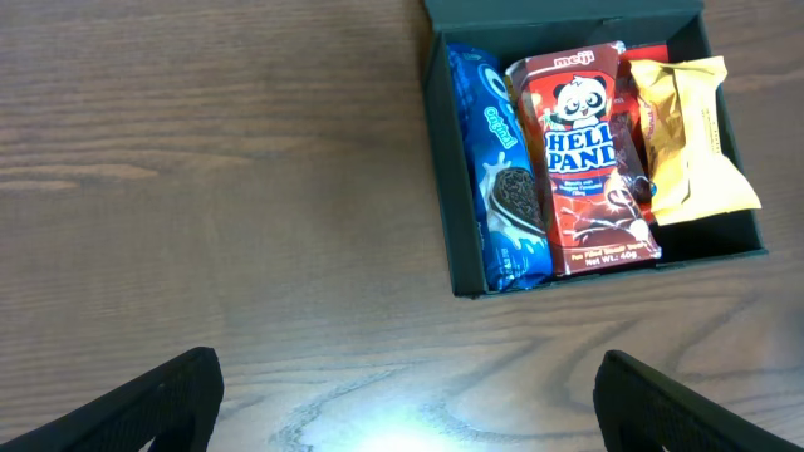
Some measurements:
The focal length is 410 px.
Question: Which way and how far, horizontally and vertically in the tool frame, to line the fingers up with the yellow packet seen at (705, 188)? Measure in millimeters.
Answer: The in-plane displacement from the gripper axis to the yellow packet seen at (705, 188) amounts to 196 mm to the right and 22 mm down.

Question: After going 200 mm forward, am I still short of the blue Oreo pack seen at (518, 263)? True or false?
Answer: False

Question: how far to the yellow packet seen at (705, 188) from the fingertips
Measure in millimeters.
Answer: The gap is 265 mm.

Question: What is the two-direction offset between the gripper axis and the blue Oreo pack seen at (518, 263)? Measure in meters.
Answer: The gripper should go 0.067 m to the right and 0.052 m down.

